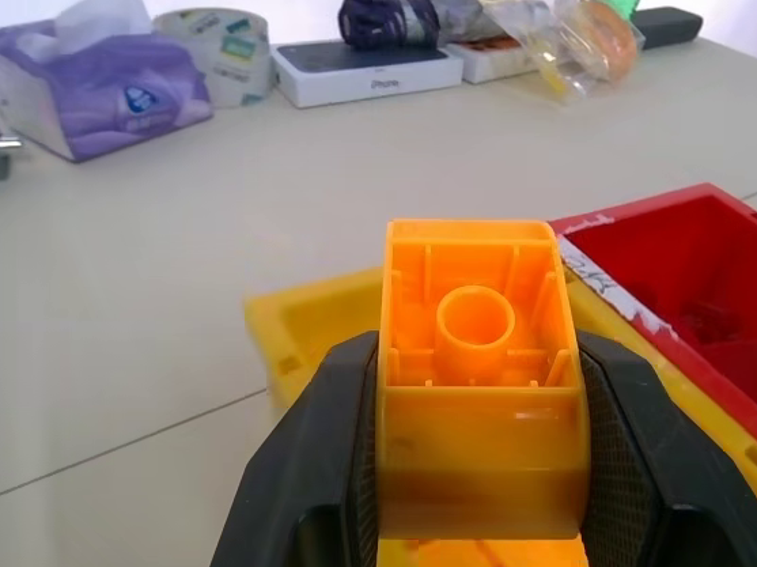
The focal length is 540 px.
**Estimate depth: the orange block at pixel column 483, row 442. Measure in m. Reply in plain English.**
The orange block at pixel column 483, row 442 has a depth from the camera of 0.077 metres.

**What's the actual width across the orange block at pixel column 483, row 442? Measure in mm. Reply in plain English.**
The span of the orange block at pixel column 483, row 442 from edge to edge is 30 millimetres.

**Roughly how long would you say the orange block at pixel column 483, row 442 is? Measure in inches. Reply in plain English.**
The longest measurement of the orange block at pixel column 483, row 442 is around 2.2 inches.

